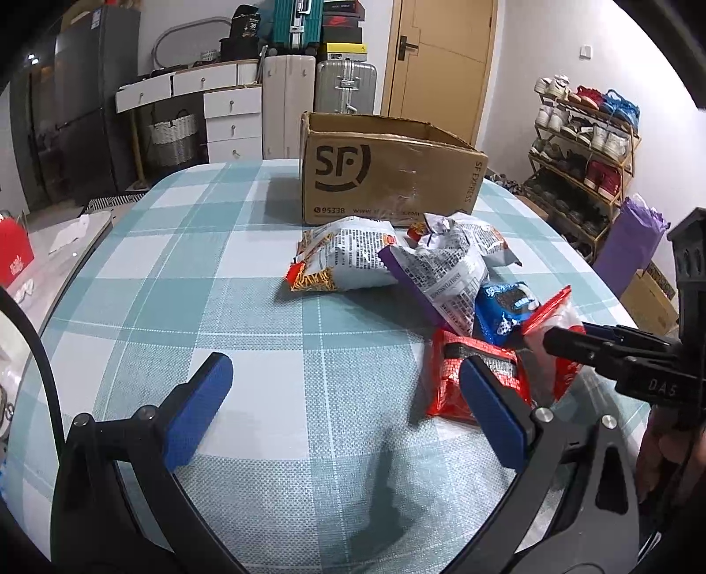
Which sits further from the lens, the open cardboard box at [388, 177] or the checked tablecloth at [221, 274]?
The open cardboard box.
Roughly how far is the open cardboard box at [388, 177] from the spot at [417, 54] in the actual scene, in inches?
84.6 inches.
please estimate depth for the spot at [481, 491]
Use inches.
4.0 inches.
Now determine: the spot at [456, 350] or the spot at [204, 474], which is farther from the camera?
The spot at [456, 350].
Report the point-to-point distance between the checked tablecloth at [221, 274] and the spot at [477, 464]. Use inches.
9.3 inches.
